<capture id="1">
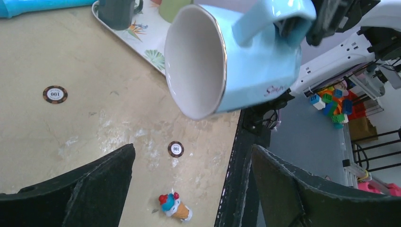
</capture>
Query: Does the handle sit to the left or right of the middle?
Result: Right.
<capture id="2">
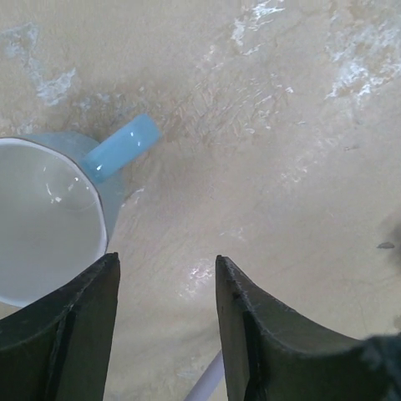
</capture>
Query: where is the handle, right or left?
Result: Left.
